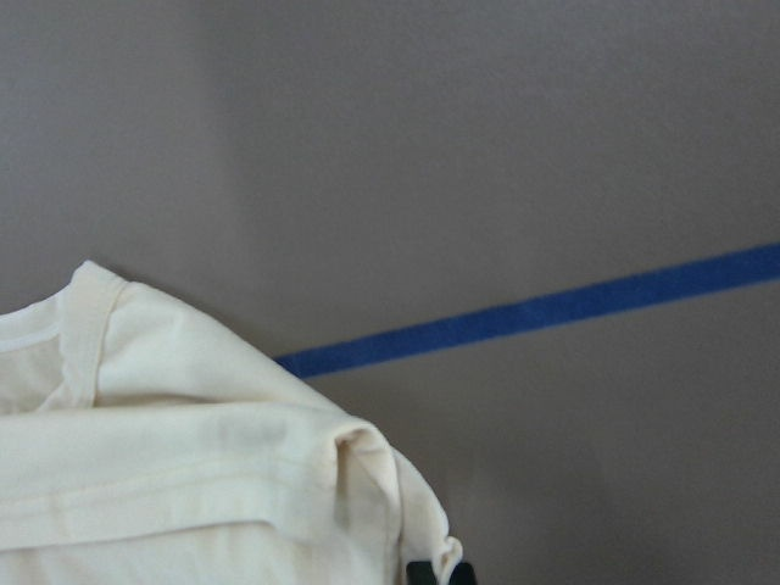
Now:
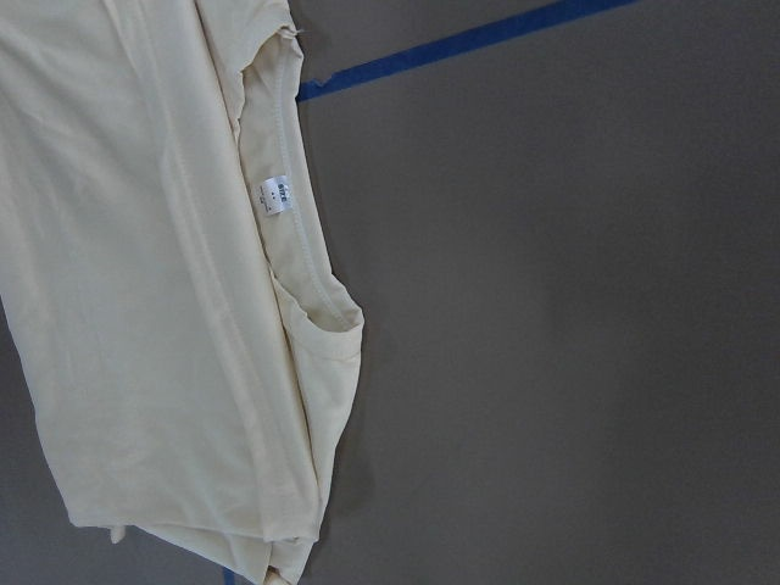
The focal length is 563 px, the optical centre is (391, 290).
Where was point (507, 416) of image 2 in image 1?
out of view
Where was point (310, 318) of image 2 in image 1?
out of view
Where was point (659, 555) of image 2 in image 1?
out of view
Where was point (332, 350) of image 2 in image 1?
out of view
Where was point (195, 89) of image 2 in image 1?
out of view
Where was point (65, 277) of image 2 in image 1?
out of view
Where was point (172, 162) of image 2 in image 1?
out of view
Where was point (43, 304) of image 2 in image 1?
out of view
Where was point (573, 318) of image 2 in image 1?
out of view
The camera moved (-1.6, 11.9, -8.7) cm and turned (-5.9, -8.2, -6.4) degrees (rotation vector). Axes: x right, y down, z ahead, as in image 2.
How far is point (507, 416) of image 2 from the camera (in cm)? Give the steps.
Same point in image 1: out of view, so can't triangulate
Estimated depth ≈ 29.1 cm
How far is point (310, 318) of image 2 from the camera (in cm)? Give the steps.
Same point in image 1: out of view, so can't triangulate
Estimated depth ≈ 32.6 cm
